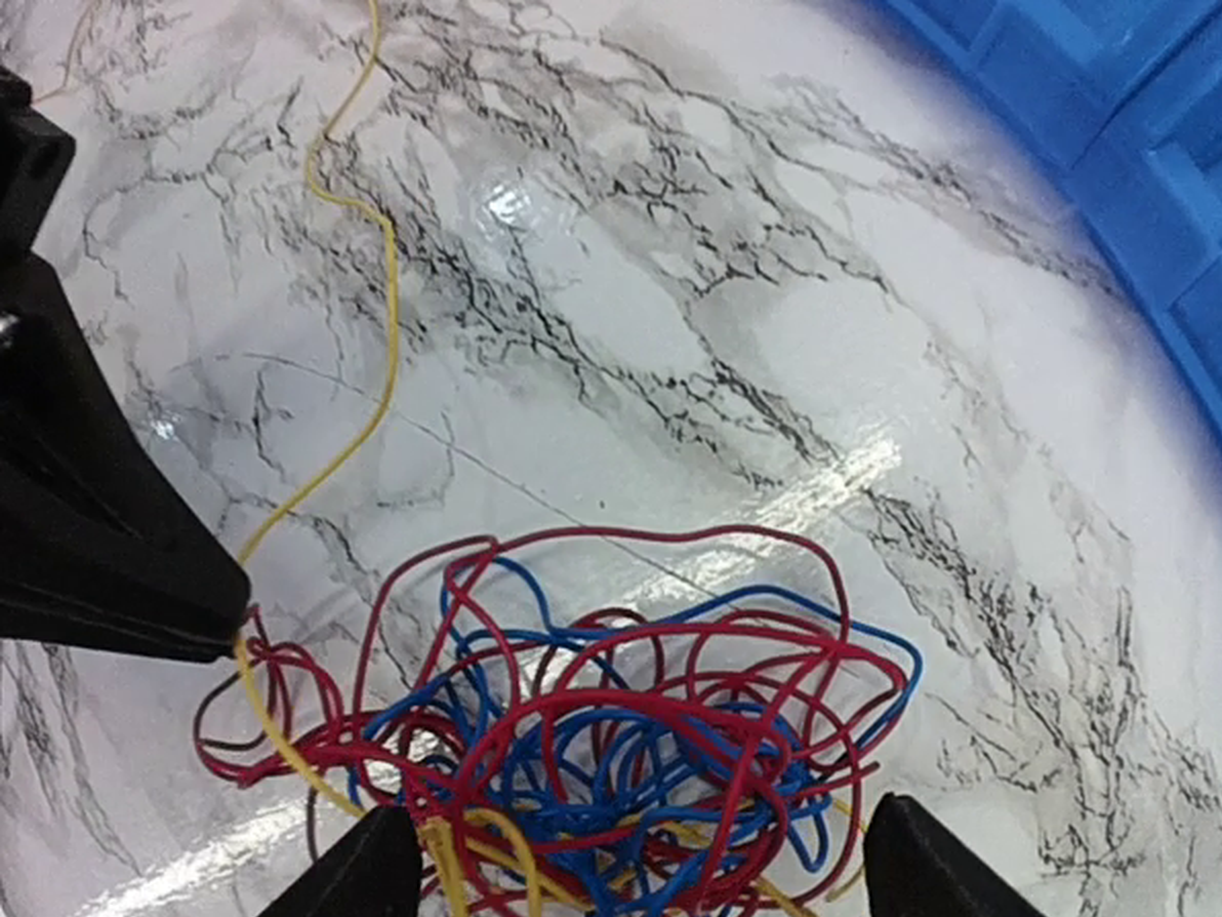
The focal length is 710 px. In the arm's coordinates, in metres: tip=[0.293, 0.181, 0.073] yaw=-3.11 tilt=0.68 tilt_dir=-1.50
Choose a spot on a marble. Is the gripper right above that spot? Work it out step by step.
Marble: at (730, 267)
Spot straight below the gripper: (652, 778)
Offset right in the image ≈ 0.022 m
Offset up in the image ≈ 0.126 m
Image right, in the arm's axes = (cos(yaw), sin(yaw)) = (cos(-3.11), sin(-3.11)) = (-1.000, -0.032)
Image up, in the arm's axes = (-sin(yaw), cos(yaw)) = (0.032, -1.000)
Move = offset right × image right + offset up × image up = 0.022 × (-1.000, -0.032) + 0.126 × (0.032, -1.000) = (-0.018, -0.127) m
Goal = tip + move = (0.293, 0.181) + (-0.018, -0.127) = (0.275, 0.054) m
Length of the move = √((-0.018)² + (-0.127)²) = 0.128 m
Lined up (within 0.02 m)? 0.128 ≥ 0.02, so no
